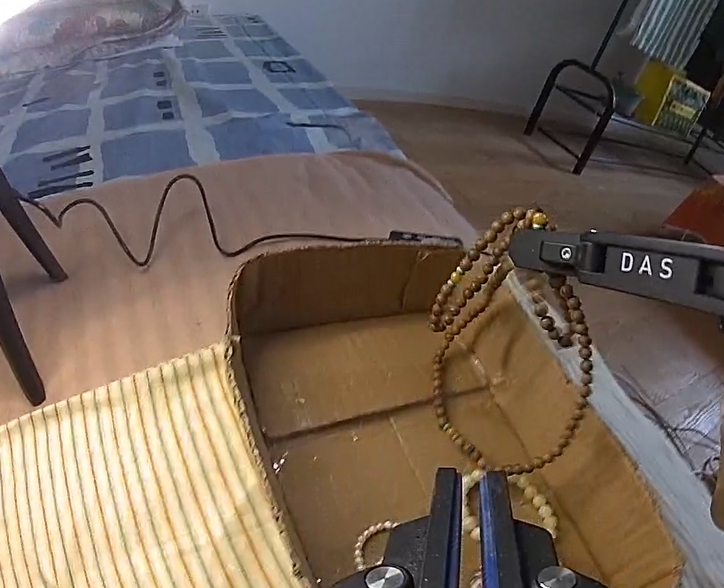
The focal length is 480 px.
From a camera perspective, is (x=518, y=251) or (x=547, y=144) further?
(x=547, y=144)

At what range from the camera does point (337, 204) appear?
0.47 metres

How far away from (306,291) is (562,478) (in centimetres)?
20.0

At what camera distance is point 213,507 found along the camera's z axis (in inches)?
9.00

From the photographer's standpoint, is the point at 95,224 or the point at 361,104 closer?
the point at 95,224

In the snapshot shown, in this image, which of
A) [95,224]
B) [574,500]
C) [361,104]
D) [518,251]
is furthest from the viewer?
[361,104]

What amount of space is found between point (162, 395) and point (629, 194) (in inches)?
72.49

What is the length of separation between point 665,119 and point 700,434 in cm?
156.3

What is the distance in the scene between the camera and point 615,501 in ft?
0.73

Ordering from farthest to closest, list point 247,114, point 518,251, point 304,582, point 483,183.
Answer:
point 483,183 → point 247,114 → point 518,251 → point 304,582

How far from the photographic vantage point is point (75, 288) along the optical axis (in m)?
0.34

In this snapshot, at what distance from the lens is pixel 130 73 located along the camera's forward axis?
75.3 cm

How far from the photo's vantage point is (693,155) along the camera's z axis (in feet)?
8.12

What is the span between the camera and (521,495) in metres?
0.26

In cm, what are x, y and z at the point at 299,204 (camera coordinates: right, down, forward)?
(-6.2, -8.7, 46.3)

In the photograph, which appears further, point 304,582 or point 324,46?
point 324,46

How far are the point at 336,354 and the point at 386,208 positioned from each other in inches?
8.62

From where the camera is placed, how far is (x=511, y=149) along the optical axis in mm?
1659

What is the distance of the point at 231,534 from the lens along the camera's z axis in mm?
219

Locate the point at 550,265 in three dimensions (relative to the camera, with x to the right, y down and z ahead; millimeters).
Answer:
(79, -14, 194)

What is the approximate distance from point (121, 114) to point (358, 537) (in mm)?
661

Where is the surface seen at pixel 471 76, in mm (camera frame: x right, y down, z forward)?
(404, -908, 1817)

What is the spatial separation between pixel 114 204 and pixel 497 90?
73.28 inches
